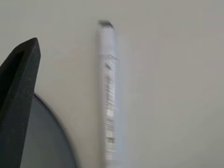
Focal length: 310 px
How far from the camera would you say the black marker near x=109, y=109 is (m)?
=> 0.265 m.
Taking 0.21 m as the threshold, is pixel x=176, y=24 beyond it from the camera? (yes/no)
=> Yes.
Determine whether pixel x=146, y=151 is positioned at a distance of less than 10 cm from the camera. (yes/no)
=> No.
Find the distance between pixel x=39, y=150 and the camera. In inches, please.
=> 9.5 in.
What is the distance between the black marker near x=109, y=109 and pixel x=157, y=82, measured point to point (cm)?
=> 5.1 cm.
